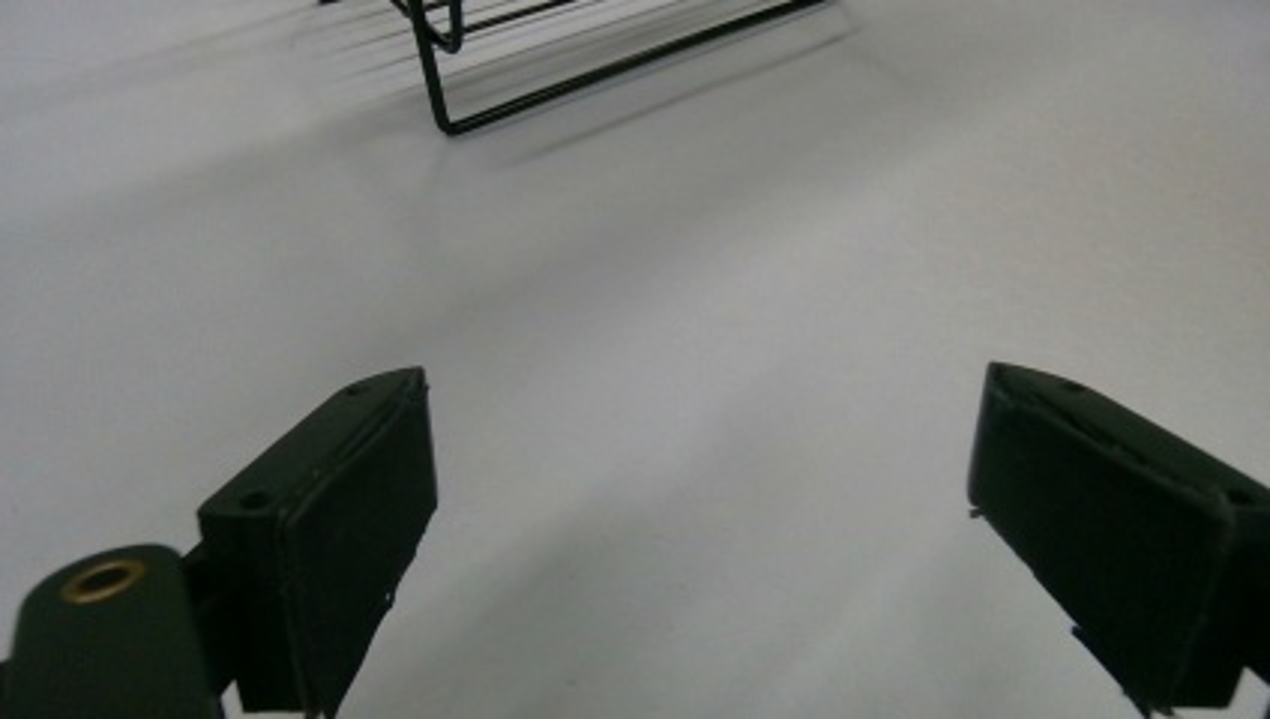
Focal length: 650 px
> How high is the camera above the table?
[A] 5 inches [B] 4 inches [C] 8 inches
A
